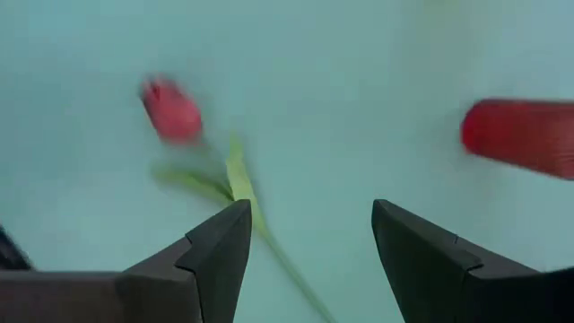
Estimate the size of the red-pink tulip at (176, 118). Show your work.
Actual size ≈ 5.7 cm
Edges: (153, 79), (191, 143)
Size in the image = √((191 − 153)² + (143 − 79)²) = 74 px
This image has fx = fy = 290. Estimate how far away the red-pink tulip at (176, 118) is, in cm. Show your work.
Depth = focal length × actual size / size in the image = 290 × 5.7 / 74 = 22.3 cm
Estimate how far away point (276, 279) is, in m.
0.286
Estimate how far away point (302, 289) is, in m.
0.296
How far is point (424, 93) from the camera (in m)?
0.271
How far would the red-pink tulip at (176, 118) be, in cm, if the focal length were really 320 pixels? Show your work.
Depth = focal length × actual size / size in the image = 320 × 5.7 / 74 = 24.6 cm
